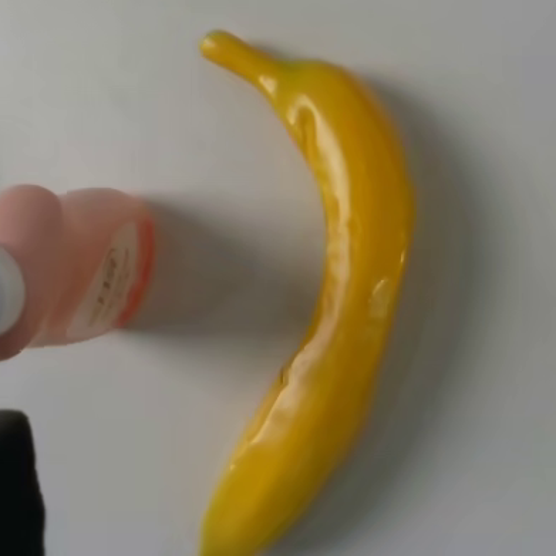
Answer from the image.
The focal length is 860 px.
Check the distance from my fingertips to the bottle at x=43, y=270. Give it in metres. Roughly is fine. 0.16 metres.
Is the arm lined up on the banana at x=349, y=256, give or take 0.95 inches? No.
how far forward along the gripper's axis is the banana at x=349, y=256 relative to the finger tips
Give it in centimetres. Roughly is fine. 18 centimetres.
